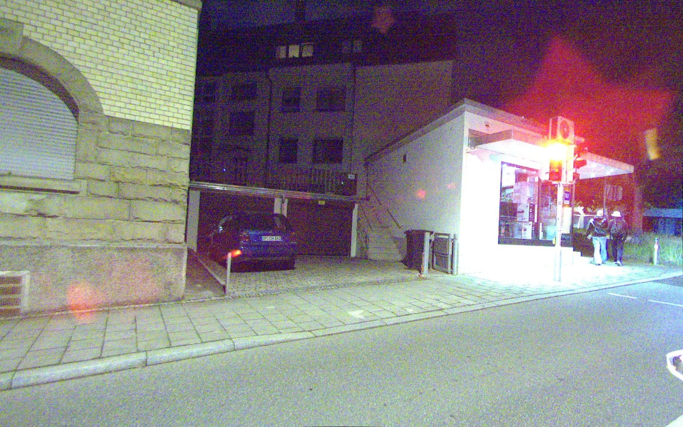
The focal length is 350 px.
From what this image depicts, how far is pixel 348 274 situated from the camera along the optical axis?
318 inches

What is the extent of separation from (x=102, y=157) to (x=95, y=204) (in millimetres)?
666

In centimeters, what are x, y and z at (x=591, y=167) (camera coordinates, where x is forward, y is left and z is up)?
(1117, -788, 148)

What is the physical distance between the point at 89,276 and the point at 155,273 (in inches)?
32.2

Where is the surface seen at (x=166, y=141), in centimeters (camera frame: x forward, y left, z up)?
(545, 276, 111)

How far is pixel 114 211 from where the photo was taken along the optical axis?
5151 mm

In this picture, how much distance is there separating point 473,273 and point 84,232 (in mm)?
7864

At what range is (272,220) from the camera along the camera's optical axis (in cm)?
820

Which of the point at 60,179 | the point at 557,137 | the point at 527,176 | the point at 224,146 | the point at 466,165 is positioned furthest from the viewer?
the point at 224,146

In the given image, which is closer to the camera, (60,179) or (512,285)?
(60,179)

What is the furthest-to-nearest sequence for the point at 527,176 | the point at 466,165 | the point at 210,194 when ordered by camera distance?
the point at 210,194, the point at 527,176, the point at 466,165

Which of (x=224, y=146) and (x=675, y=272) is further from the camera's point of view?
(x=224, y=146)

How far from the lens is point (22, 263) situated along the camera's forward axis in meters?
4.60

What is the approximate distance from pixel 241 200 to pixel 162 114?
7056 mm

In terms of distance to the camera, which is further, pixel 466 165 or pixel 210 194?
pixel 210 194

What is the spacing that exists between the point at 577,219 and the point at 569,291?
158 ft

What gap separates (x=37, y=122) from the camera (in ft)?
16.0

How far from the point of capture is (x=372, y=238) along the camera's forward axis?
42.6ft

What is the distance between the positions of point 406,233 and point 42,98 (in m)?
8.15

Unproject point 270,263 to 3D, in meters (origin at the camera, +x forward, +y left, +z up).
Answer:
(9.54, 1.99, -1.24)

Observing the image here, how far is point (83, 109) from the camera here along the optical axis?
195 inches

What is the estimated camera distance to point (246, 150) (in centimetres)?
1921

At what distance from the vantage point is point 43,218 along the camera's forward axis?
15.6ft
